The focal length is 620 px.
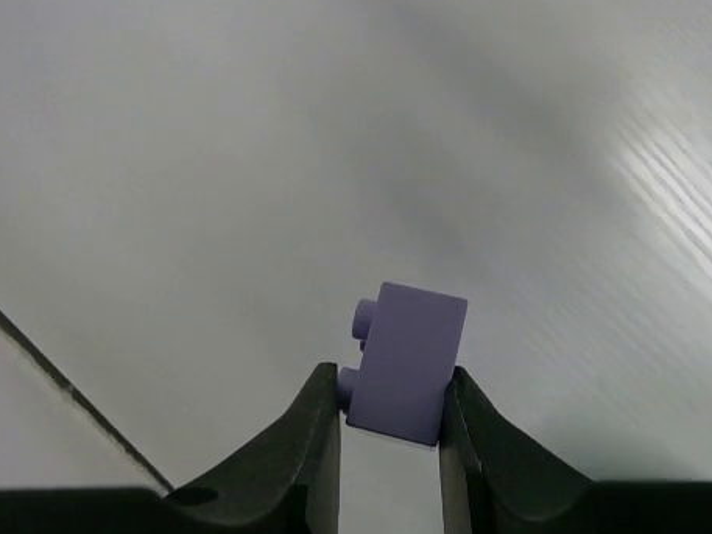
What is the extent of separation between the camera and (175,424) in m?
0.363

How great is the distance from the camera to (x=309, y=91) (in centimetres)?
29.3

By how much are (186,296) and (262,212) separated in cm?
6.8

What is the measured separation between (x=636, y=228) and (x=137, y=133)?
0.250m

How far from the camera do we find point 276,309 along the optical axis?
0.324 meters

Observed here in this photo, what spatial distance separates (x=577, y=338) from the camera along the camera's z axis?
0.276m

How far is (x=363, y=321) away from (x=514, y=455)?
0.191 feet

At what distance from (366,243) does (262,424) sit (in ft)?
0.401

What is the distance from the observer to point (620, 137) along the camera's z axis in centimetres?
25.2

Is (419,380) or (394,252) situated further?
(394,252)

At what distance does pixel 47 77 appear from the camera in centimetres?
33.9

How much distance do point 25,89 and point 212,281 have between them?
145 mm

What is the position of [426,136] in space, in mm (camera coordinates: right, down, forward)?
(32, -59, 279)

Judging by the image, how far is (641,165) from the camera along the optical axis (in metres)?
0.252

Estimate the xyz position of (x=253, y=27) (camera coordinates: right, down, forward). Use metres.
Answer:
(-0.048, -0.113, 0.295)

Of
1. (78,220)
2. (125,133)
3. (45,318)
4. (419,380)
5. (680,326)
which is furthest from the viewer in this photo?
(45,318)

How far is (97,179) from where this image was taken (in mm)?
343

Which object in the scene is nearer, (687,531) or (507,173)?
(687,531)

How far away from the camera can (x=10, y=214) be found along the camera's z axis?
36.8 centimetres

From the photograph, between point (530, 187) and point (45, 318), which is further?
point (45, 318)

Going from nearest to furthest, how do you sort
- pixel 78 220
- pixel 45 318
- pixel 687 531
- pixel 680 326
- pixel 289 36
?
pixel 687 531 → pixel 680 326 → pixel 289 36 → pixel 78 220 → pixel 45 318

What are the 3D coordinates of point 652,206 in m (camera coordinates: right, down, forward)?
(0.127, -0.026, 0.254)
